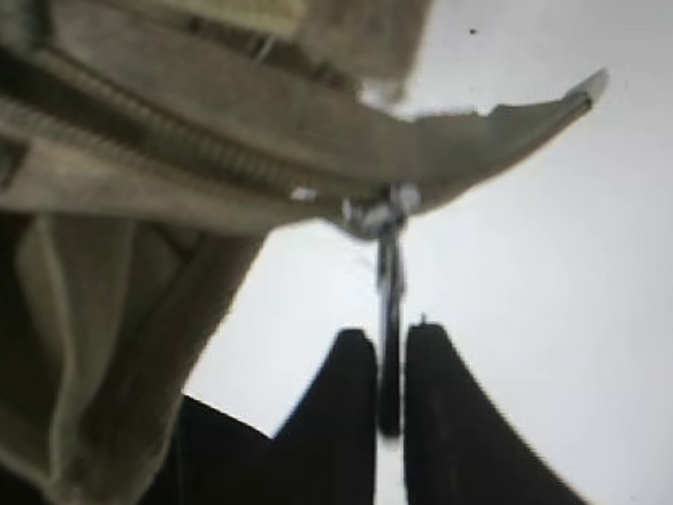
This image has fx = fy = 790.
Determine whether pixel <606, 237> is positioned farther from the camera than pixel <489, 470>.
Yes
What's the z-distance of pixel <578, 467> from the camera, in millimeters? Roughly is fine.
Roughly 319 mm
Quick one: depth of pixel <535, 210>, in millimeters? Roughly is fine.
Roughly 283 mm
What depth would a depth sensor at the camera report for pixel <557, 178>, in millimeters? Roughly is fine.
Roughly 276 mm
